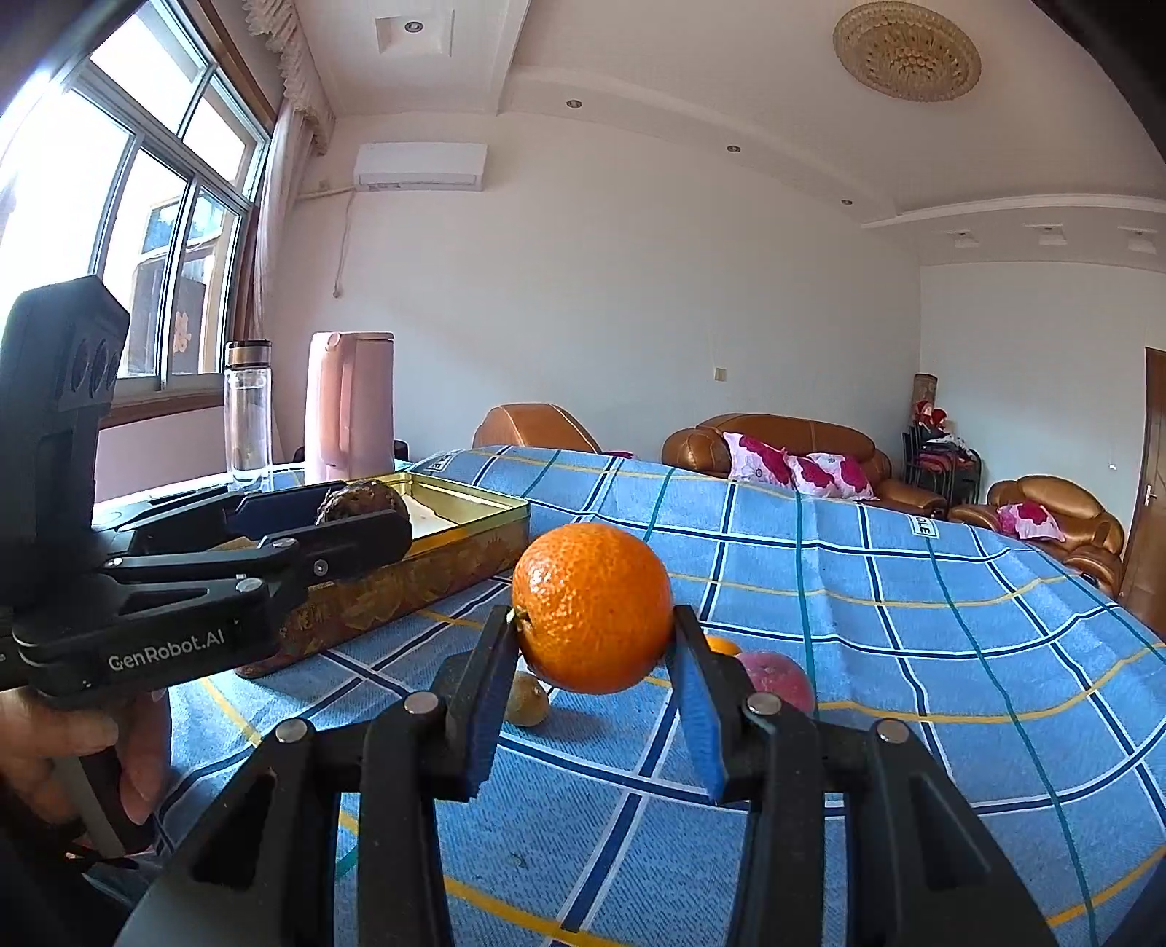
- Would a line sliding down from the top of the photo reach the pink kettle seen at (350, 366) before the orange seen at (592, 593)?
- yes
- Sweeping across the picture rightward, which of the orange seen at (592, 593) or the pink kettle seen at (350, 366) gets touched last?
- the orange
- Going sideways from the right border of the picture to the orange seen at (592, 593), would the path cross the pink kettle seen at (350, 366)'s horizontal position?
- no
- Would the pink kettle seen at (350, 366) have a smaller row number than the orange seen at (592, 593) in an image array where row 0 is the top?
- yes
